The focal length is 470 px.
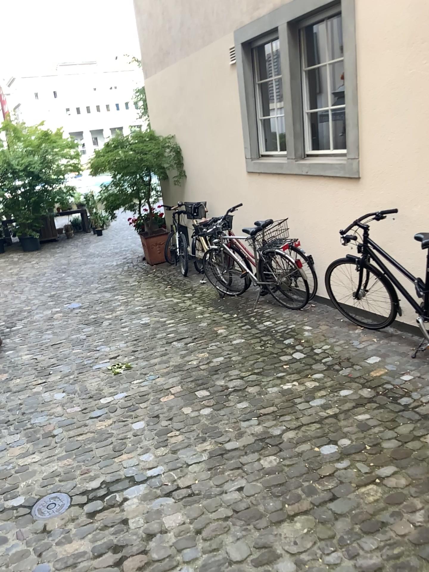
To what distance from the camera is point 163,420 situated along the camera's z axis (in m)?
3.10

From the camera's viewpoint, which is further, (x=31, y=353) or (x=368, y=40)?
(x=31, y=353)

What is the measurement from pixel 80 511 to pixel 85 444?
0.64 meters

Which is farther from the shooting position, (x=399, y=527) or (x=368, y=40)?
(x=368, y=40)

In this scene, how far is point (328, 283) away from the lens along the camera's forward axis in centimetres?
477

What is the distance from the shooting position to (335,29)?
4.04m

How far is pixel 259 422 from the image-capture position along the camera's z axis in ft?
9.55

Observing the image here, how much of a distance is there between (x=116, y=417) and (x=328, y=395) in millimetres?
1429

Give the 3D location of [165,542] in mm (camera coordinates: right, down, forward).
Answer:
(-208, 1136, 2051)

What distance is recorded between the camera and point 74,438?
3.02m

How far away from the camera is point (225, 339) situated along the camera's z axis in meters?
4.44

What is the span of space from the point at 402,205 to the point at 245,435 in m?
2.13

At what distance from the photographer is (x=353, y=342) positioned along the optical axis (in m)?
3.95

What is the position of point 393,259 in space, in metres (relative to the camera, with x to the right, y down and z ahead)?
(1.44, -0.16, 3.82)

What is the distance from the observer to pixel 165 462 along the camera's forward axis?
2.62m

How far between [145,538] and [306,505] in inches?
28.8

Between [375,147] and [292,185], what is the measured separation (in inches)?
50.1

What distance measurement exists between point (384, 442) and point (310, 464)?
0.43m

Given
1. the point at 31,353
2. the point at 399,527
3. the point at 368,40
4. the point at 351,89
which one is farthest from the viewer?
the point at 31,353

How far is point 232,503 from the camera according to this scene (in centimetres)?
223

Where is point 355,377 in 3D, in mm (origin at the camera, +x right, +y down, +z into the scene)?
(995, 687, 3334)

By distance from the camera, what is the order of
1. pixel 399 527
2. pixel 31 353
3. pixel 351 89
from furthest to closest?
pixel 31 353 > pixel 351 89 > pixel 399 527
